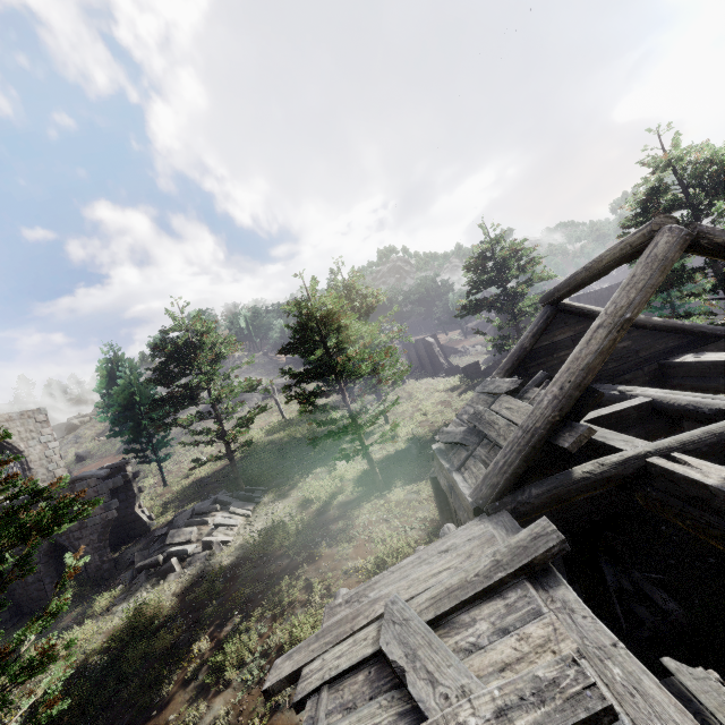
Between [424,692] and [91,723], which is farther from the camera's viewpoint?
[91,723]

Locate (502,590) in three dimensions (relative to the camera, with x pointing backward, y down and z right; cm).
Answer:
(-368, 232, 142)

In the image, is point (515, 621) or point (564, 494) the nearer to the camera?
point (515, 621)

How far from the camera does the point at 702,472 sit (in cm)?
435

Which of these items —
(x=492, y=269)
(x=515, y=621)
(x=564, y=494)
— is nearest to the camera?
(x=515, y=621)

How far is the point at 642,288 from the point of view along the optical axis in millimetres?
5344

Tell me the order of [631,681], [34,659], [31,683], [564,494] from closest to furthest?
[631,681], [564,494], [34,659], [31,683]

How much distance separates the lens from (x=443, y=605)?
12.6 ft

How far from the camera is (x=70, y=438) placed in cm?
6938

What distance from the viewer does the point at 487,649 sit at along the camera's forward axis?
316cm

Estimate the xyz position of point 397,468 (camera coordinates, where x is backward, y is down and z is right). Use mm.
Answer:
(-17609, 5145, 1678)

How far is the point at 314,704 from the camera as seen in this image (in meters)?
3.66

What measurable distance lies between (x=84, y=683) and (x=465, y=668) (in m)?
14.3

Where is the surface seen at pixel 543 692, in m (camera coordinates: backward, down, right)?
(-2.50, 2.28, 1.25)

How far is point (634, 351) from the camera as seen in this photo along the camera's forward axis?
10.0m

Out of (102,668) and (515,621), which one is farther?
(102,668)

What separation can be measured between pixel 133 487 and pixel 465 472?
20.1 m

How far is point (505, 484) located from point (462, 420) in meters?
4.07

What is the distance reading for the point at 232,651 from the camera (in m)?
9.65

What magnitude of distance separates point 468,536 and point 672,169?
18.2m

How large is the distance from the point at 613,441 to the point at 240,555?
45.5ft

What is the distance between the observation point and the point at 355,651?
395 centimetres

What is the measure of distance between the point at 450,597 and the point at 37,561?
21.7 meters
